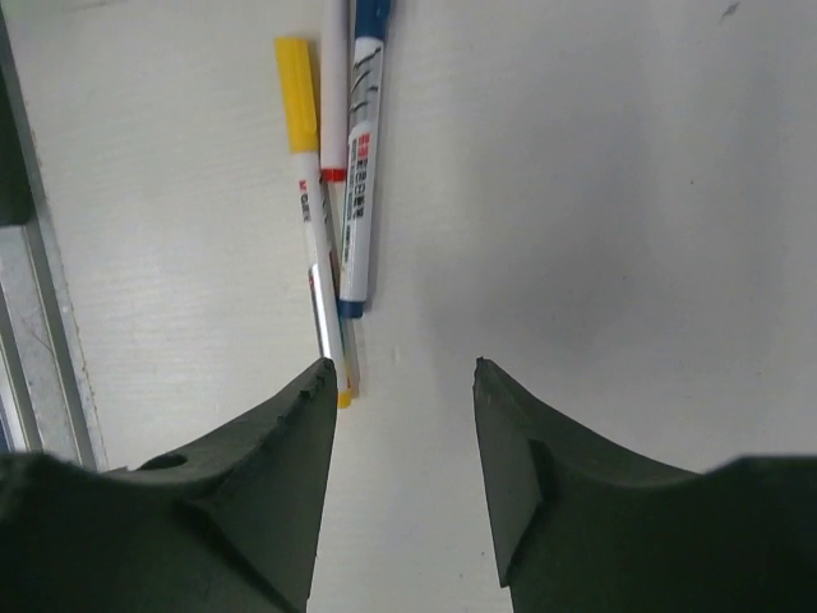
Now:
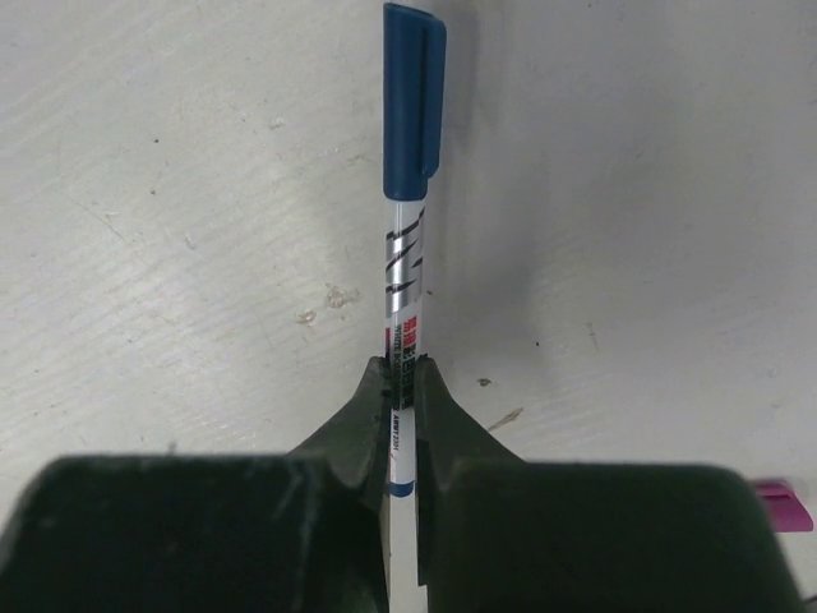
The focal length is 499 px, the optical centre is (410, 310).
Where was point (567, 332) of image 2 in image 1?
out of view
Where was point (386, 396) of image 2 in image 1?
on the gripper
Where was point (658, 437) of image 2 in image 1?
out of view
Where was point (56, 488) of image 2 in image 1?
on the gripper
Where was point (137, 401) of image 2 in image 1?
out of view
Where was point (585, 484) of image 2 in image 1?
on the gripper
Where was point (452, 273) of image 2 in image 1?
out of view
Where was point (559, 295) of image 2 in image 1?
out of view
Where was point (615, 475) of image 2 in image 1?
on the gripper
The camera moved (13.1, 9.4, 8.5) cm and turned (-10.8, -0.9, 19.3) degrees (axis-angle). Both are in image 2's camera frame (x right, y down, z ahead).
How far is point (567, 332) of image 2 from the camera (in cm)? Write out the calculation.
In image 1: out of view, so can't triangulate
Estimated depth ≈ 15.0 cm
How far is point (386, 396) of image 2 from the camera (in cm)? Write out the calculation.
In image 1: it moves with the camera, so can't triangulate
Estimated depth ≈ 11.0 cm
